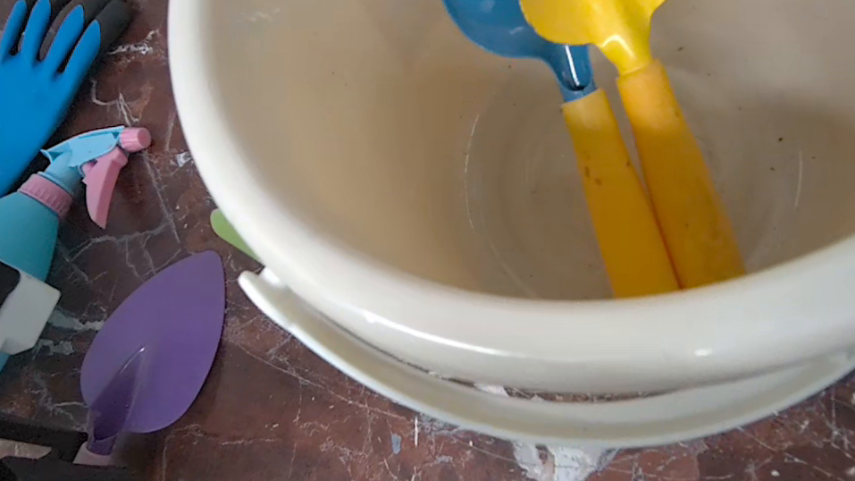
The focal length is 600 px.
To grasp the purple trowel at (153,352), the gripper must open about 7cm.
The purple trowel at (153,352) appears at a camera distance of 34cm.
